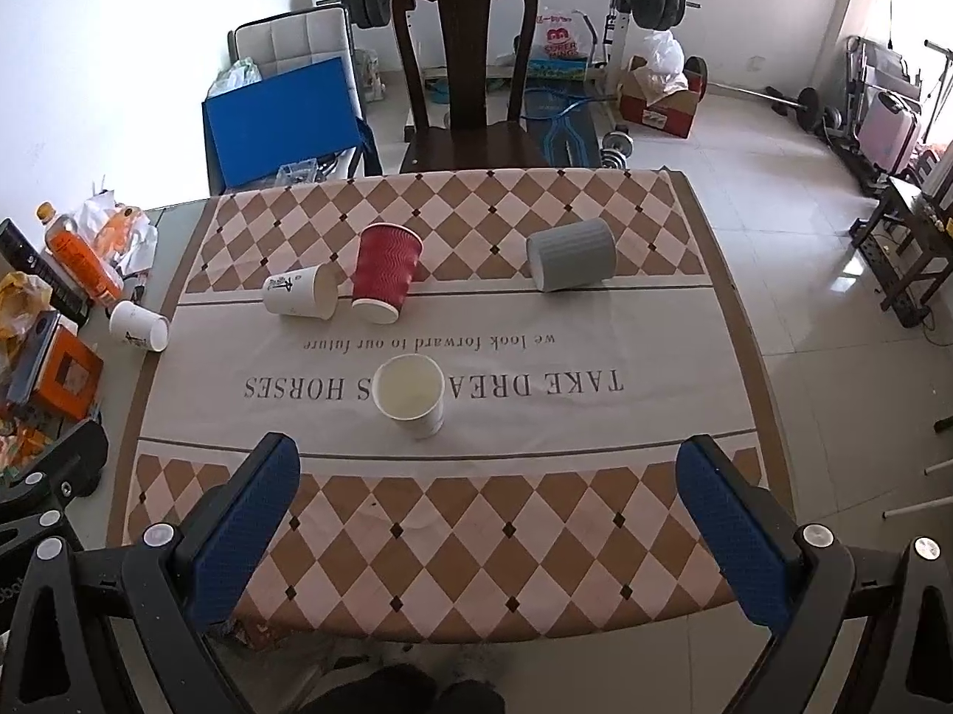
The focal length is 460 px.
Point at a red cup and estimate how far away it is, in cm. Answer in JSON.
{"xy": [389, 250], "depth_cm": 57.1}
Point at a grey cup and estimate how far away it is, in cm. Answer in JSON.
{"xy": [577, 254], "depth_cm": 56.8}
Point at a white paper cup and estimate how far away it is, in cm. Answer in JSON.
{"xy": [409, 384], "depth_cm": 46.9}
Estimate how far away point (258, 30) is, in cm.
113.4
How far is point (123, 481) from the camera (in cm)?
45.1
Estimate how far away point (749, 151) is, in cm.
203.6
